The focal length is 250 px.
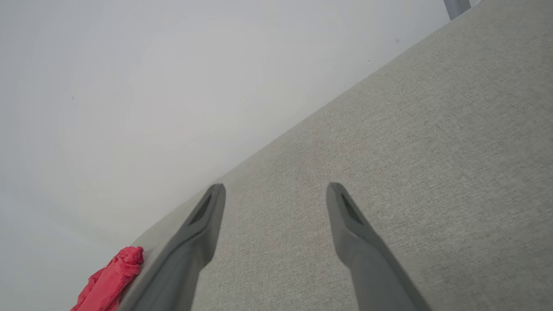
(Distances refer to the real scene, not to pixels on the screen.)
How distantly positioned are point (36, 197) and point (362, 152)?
994mm

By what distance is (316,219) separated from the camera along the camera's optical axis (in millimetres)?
258

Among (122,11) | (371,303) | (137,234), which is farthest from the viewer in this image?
(137,234)

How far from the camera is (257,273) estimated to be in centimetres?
26.5

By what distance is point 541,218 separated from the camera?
5.94 inches

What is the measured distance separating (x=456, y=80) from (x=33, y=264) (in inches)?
46.66

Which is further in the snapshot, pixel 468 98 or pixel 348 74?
pixel 348 74

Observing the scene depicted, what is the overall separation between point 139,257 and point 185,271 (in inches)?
19.37

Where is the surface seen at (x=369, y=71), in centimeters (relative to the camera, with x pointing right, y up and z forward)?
(20.5, 18.6, 54.6)

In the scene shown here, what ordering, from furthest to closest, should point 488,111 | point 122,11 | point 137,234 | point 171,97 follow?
point 137,234
point 171,97
point 122,11
point 488,111

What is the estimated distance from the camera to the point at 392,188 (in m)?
0.226

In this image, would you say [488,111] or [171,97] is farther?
[171,97]

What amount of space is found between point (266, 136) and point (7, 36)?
0.609 metres

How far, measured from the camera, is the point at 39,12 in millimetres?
455

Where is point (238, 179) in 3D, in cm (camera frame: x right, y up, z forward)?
(-6.9, -4.3, 44.6)

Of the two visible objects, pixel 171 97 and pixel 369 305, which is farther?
pixel 171 97

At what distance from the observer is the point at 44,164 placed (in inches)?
26.66

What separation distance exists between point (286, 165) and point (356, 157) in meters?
0.113

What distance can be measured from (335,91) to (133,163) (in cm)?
57.5

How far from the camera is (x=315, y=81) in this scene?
0.559 metres

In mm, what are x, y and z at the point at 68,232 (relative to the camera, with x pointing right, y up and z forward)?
(-752, -281, 864)

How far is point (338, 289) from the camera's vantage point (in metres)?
0.204

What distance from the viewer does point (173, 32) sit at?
1.607 feet
